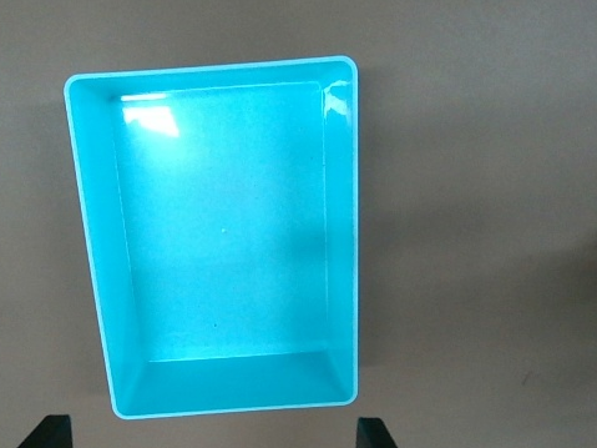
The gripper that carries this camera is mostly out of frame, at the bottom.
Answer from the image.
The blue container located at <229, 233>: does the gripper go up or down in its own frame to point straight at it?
up
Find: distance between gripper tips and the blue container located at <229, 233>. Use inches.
~14.9 in
